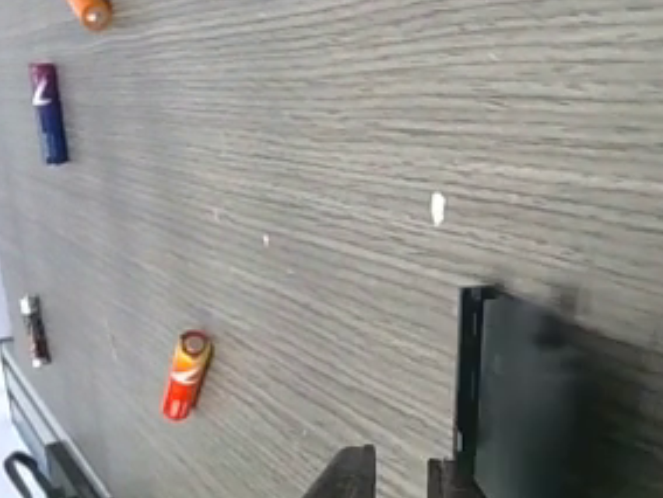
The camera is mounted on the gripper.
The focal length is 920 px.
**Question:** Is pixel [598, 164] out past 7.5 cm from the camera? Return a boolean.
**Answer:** True

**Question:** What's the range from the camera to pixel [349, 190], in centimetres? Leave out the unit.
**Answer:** 19.1

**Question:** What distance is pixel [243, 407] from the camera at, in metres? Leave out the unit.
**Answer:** 0.269

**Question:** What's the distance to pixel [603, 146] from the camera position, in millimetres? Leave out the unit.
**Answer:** 123

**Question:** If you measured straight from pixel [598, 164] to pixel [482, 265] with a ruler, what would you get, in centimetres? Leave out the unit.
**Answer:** 3.4

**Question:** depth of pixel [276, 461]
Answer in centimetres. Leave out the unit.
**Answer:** 25.2

